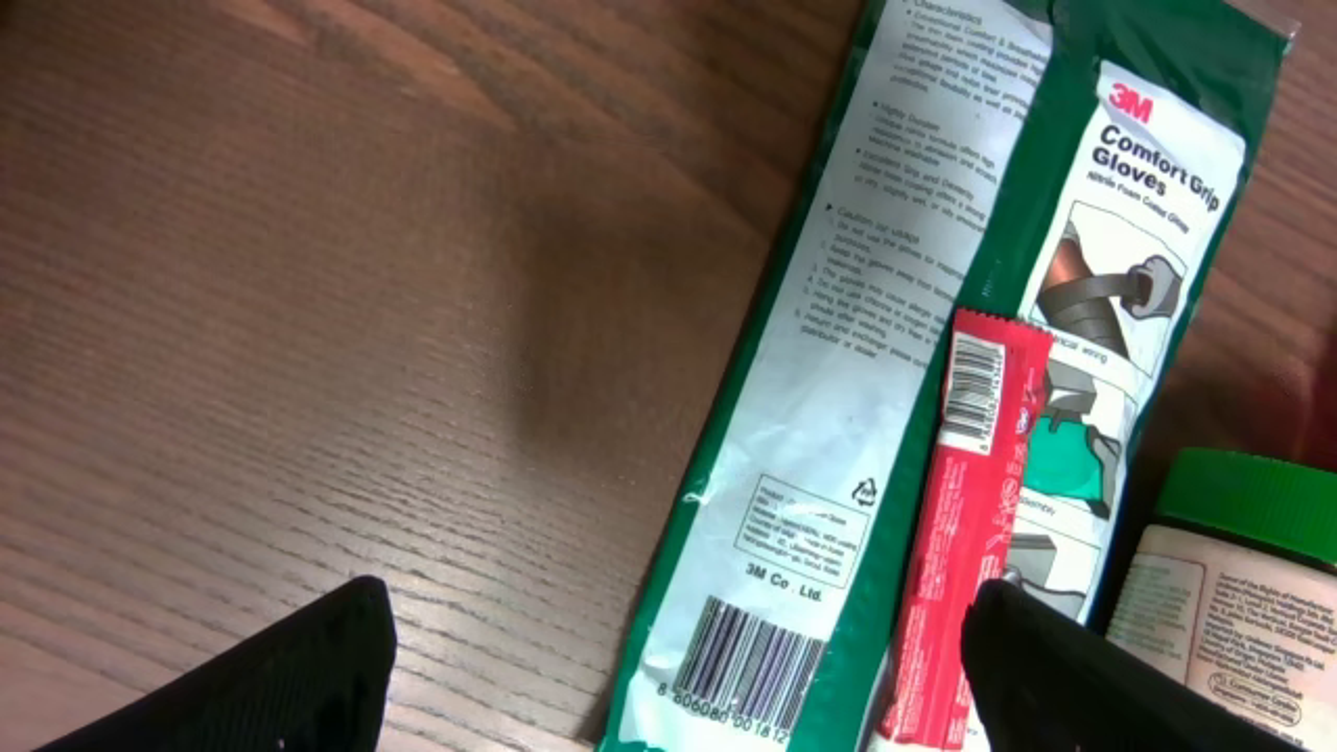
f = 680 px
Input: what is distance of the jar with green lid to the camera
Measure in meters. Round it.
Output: approximately 0.17 meters
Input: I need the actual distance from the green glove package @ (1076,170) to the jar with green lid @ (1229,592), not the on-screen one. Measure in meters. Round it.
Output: approximately 0.12 meters
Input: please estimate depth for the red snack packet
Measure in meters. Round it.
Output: approximately 0.19 meters
